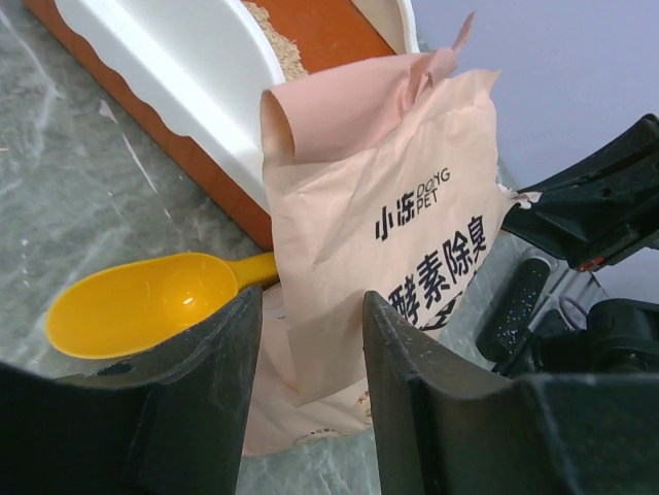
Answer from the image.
Q1. distance camera the box wall near (175, 61)
I need it in millimetres.
A1. 255mm

Q2. Between the spot at pixel (400, 284) and the yellow scoop near (135, 304), which is further from where the shot was taken?
A2. the yellow scoop near (135, 304)

Q3. how far away is the spot at pixel (91, 355) from the camera in this shot
I need it in millimetres.
A3. 239mm

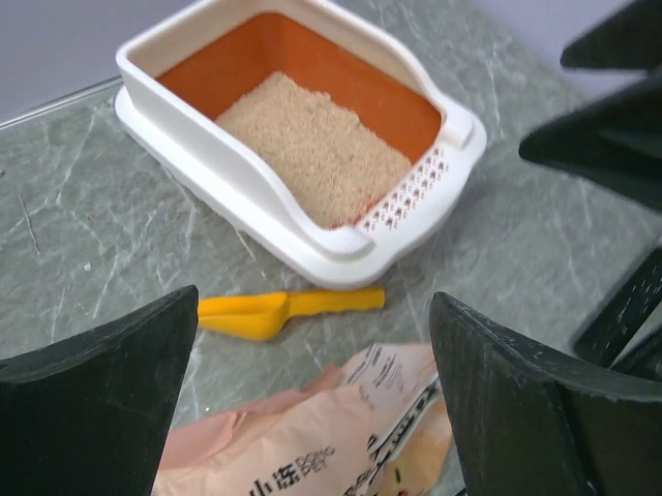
Q4. distance camera the bag near (311, 444)
I need it in millimetres.
A4. 282mm

Q5. Between the spot at pixel (425, 124) and the spot at pixel (508, 406), which is further from where the shot was taken?
A5. the spot at pixel (425, 124)

Q6. how far away is the spot at pixel (593, 297) from the camera in this shot
I need it in millimetres.
A6. 497mm

